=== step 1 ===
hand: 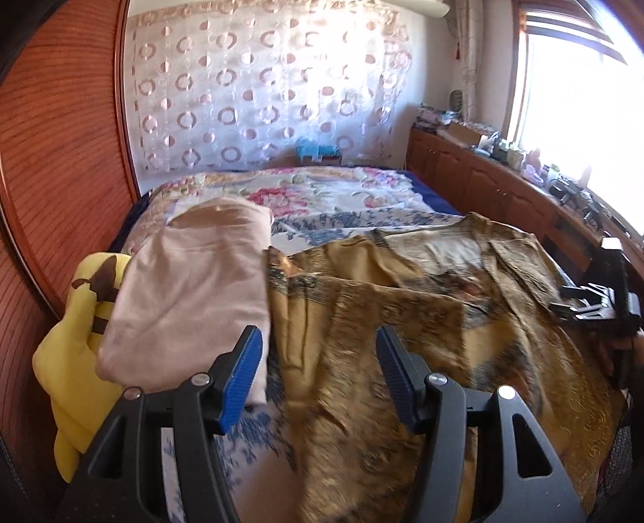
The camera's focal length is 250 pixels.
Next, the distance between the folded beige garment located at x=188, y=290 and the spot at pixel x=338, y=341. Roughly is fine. about 15cm
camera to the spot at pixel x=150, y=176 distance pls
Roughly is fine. about 161cm
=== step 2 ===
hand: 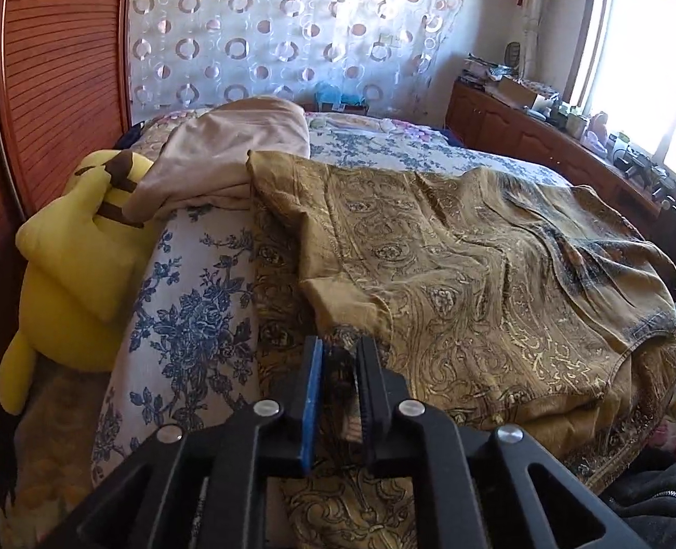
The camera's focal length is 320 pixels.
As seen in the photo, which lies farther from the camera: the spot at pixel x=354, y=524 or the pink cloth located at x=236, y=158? the pink cloth located at x=236, y=158
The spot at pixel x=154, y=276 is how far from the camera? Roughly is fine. about 21cm
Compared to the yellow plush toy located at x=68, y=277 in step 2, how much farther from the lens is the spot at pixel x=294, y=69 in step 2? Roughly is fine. about 149cm
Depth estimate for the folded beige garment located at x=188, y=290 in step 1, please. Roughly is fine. about 21cm
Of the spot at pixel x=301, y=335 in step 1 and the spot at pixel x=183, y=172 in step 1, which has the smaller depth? the spot at pixel x=301, y=335 in step 1
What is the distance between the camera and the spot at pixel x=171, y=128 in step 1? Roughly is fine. about 143cm
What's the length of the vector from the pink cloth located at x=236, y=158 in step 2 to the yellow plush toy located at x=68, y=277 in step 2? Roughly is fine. about 24cm
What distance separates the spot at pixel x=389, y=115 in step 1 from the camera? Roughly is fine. about 178cm
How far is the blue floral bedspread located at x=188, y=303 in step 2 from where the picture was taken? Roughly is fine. about 20cm
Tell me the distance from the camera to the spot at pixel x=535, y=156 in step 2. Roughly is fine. about 146cm
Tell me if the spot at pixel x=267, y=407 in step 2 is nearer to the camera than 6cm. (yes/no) no
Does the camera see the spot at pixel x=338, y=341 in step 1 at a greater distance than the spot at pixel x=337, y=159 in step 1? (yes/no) no
